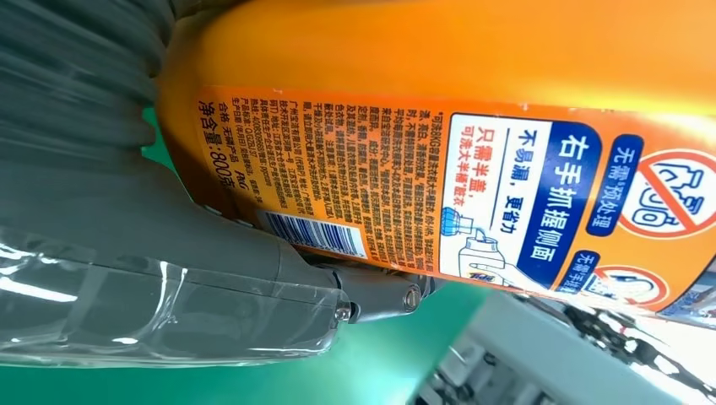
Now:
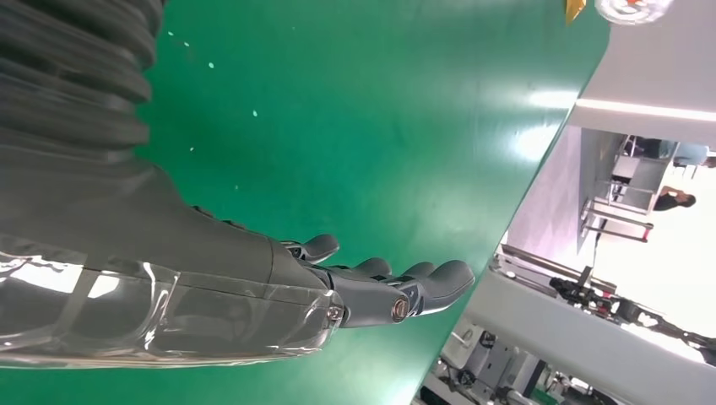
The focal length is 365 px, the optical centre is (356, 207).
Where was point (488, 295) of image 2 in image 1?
[494, 316]
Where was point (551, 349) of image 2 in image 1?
[554, 382]
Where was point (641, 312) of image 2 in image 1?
[658, 355]
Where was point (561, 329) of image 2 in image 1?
[568, 362]
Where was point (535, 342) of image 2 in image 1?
[538, 372]
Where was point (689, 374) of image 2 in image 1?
out of view
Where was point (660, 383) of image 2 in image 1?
out of view
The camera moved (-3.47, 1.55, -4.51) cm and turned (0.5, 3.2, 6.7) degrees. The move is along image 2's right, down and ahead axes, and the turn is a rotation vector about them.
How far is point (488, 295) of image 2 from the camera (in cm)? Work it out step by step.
In image 1: (494, 316)
Lens distortion: small
Without the rotation = (494, 316) rotated by (-0.5, -3.2, -6.7) degrees = (483, 302)
Shift in y = 302 - 295 = 7 px, too small to triangulate
Estimated depth ≈ 149.6 cm
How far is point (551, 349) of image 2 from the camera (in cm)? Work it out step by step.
In image 1: (554, 382)
Lens distortion: small
Without the rotation = (554, 382) rotated by (-0.5, -3.2, -6.7) degrees = (548, 358)
Shift in y = 358 - 349 = 9 px, too small to triangulate
Estimated depth ≈ 130.0 cm
